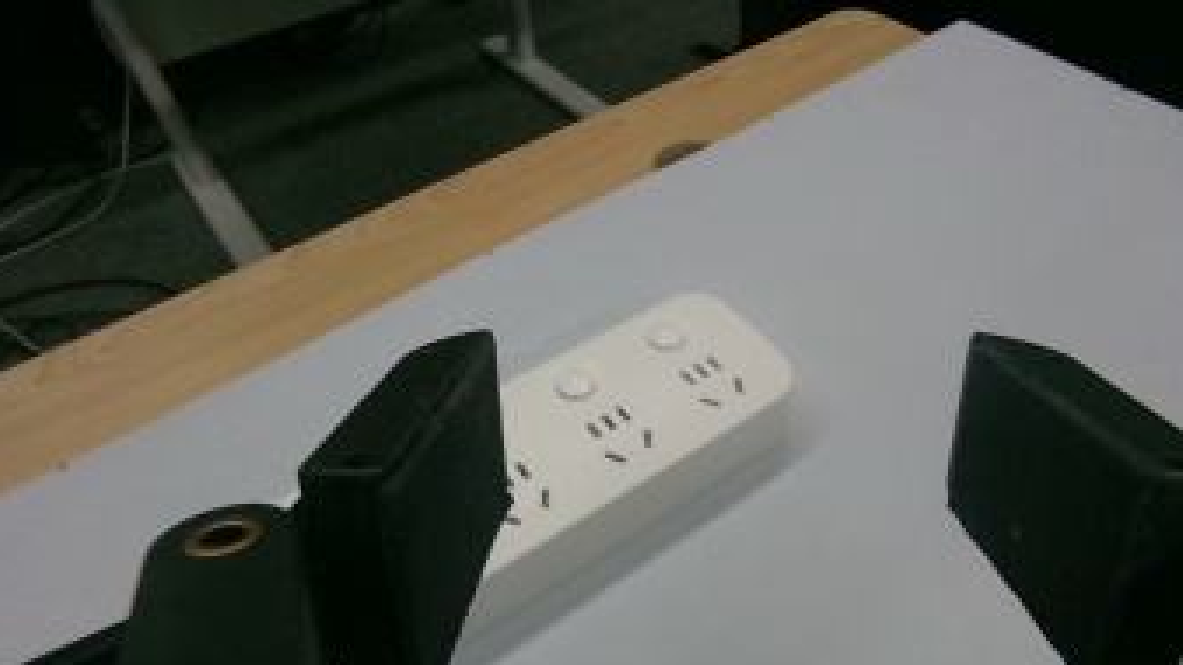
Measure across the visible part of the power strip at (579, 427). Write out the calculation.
True size ~ 7.4 cm
Endpoints: (539, 364), (642, 526)
Size in pixels = sqrt((642 - 539)**2 + (526 - 364)**2) = 192 px
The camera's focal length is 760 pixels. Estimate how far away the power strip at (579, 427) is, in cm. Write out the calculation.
Distance from the camera = focal length * true size / size in pixels = 760 * 7.4 / 192 = 29.3 cm
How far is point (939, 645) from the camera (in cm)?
25.8
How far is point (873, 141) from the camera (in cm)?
44.8
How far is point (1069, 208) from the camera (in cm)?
40.9
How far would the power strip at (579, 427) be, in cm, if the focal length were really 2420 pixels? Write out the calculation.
Distance from the camera = focal length * true size / size in pixels = 2420 * 7.4 / 192 = 93.3 cm
